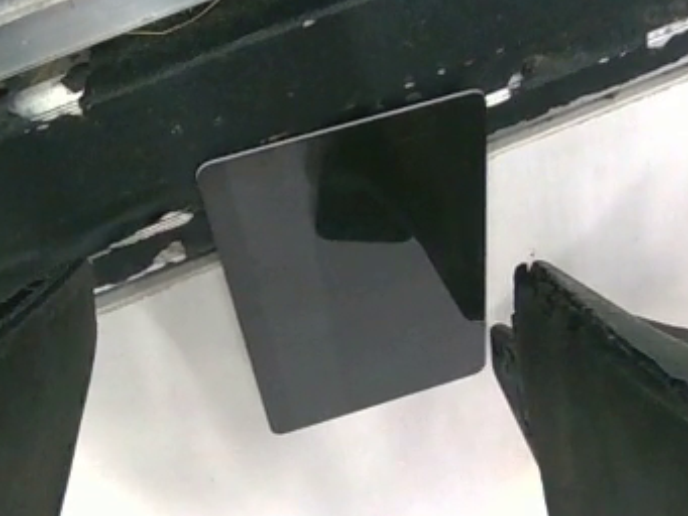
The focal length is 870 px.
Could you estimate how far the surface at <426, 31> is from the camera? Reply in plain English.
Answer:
From the viewpoint of this photo, the surface at <426, 31> is 145 millimetres away.
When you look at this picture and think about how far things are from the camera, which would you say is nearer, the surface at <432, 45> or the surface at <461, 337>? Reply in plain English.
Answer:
In this photo, of the surface at <432, 45> and the surface at <461, 337>, the one closer to the camera is the surface at <432, 45>.
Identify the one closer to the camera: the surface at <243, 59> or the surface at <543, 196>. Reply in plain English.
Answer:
Between the surface at <243, 59> and the surface at <543, 196>, the one more in the foreground is the surface at <243, 59>.
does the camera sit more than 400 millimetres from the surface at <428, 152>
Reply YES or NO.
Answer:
NO
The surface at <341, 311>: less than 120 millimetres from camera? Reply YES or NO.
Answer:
NO
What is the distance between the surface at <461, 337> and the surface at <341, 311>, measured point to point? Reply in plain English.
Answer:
The direct distance between the surface at <461, 337> and the surface at <341, 311> works out to 34 millimetres.
